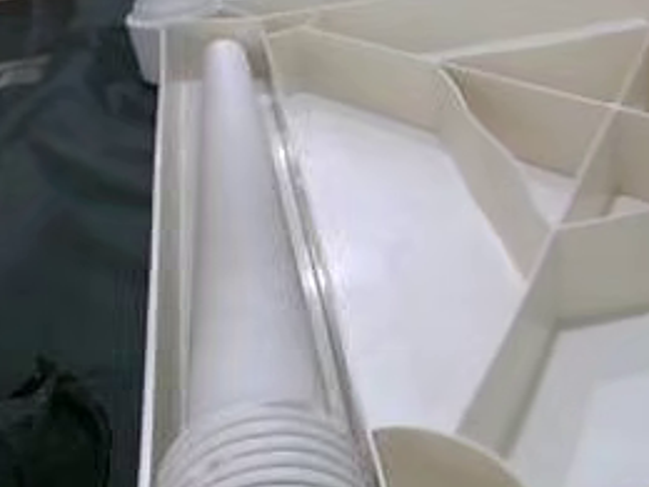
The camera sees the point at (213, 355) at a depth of 267 mm.
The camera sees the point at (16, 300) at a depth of 385 mm.
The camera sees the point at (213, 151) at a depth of 414 mm.
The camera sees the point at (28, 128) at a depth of 543 mm.
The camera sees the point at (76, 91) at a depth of 580 mm.
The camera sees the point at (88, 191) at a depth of 463 mm.
